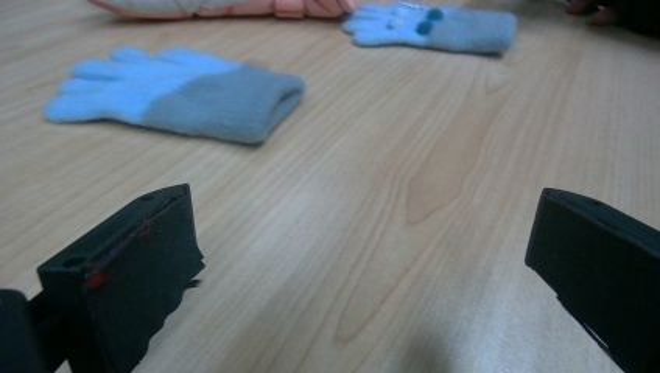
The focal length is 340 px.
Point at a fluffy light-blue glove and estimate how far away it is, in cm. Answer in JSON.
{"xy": [184, 92], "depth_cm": 18.2}
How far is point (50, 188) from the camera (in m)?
0.149
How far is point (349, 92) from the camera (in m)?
0.214
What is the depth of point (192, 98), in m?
0.179
